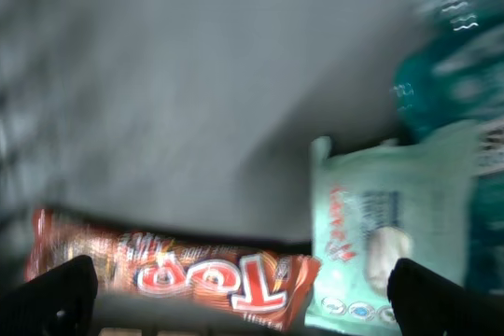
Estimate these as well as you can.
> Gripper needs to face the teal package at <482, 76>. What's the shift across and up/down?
Adjust 10.3 cm right and 5.1 cm up.
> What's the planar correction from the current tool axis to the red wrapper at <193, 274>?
The sideways and vertical offset from the gripper's axis to the red wrapper at <193, 274> is 2.9 cm left and 6.7 cm down.
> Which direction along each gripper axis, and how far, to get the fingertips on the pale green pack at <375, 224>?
Move the gripper 6.9 cm right, 2.1 cm down and 5.5 cm forward.
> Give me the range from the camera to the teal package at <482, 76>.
12.8 cm, roughly.
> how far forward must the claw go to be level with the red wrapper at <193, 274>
Around 6.6 cm forward.
